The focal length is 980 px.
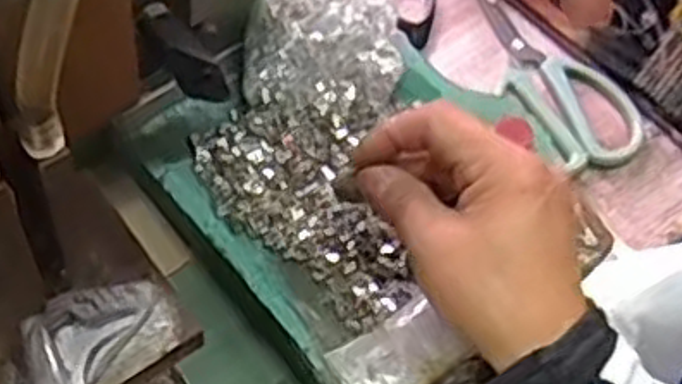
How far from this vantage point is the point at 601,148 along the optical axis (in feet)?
1.874

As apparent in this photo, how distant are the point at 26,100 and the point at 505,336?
0.746 feet

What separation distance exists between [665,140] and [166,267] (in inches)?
11.79

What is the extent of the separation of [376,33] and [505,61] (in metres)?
0.137

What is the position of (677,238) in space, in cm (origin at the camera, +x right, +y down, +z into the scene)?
(17.9, 2.6, 55.7)

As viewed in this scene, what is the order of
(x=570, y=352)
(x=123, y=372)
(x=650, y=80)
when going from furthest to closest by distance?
1. (x=650, y=80)
2. (x=570, y=352)
3. (x=123, y=372)

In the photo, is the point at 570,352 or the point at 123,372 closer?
the point at 123,372

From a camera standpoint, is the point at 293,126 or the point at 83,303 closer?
the point at 83,303

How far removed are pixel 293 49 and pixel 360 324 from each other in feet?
0.455

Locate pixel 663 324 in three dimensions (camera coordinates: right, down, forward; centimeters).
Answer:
(16.7, 7.0, 53.6)

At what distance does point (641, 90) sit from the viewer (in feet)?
1.939

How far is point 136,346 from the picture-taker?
0.288 meters

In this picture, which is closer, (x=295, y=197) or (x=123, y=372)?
(x=123, y=372)

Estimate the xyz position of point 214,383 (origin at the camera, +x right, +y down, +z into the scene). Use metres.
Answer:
(-0.057, 0.087, 0.438)

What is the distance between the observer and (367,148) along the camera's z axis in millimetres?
408

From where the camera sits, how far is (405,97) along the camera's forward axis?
50.1 centimetres

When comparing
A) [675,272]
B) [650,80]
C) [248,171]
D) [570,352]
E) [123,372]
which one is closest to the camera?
[123,372]

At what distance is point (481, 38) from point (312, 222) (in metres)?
0.215

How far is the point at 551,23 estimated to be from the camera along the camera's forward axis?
24.13 inches

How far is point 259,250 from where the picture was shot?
17.32 inches

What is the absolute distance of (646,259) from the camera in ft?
1.754

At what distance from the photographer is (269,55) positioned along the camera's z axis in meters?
0.475

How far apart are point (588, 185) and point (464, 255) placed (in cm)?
21.4
